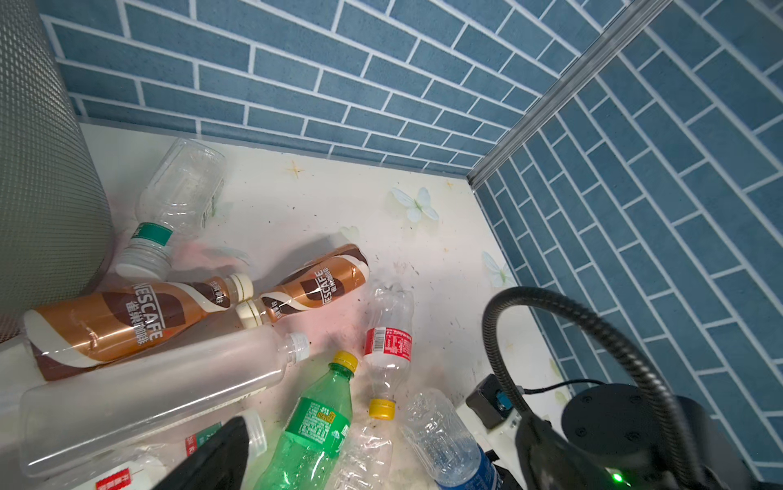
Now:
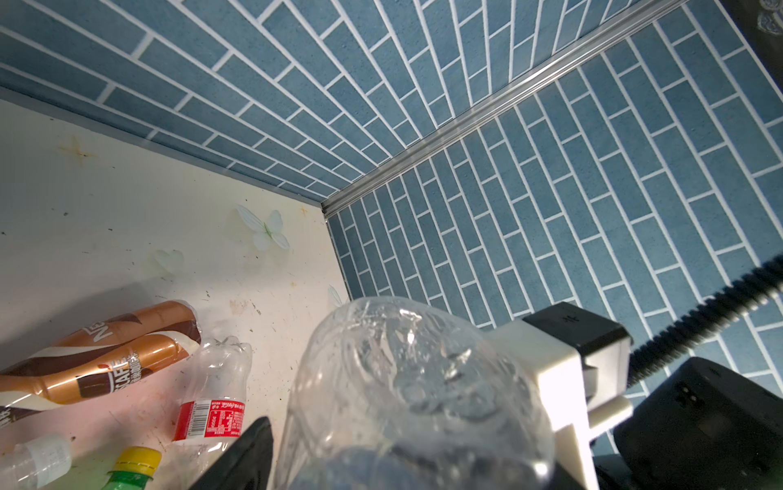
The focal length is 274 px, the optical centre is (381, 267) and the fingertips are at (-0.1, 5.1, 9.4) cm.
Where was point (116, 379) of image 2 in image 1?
[323, 289]
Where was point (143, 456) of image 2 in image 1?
[347, 356]
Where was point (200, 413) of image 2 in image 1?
[379, 336]
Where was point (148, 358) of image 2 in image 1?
[339, 278]
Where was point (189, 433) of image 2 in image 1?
[373, 349]
